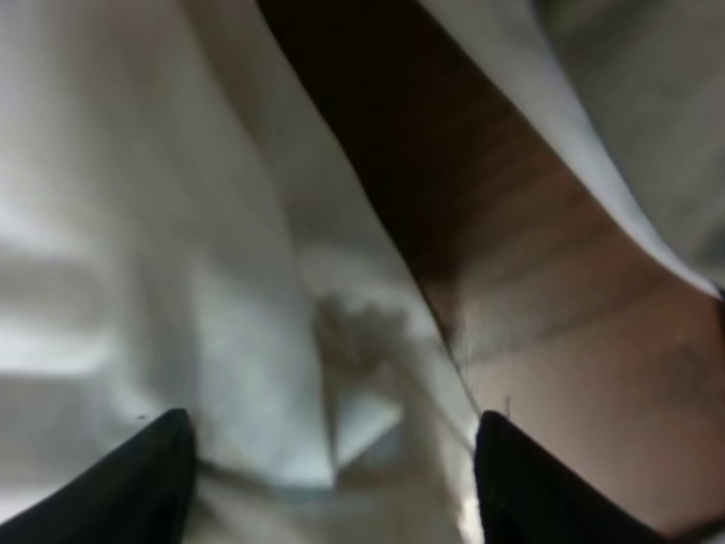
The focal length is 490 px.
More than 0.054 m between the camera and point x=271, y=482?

yes

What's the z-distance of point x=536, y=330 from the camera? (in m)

The camera is 0.109 m from point x=536, y=330.

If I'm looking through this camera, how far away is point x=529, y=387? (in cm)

Depth: 11.6 cm.

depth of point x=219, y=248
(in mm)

Estimated at 95 mm.

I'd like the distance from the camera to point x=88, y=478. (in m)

About 0.064 m from the camera.

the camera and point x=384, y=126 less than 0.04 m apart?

no

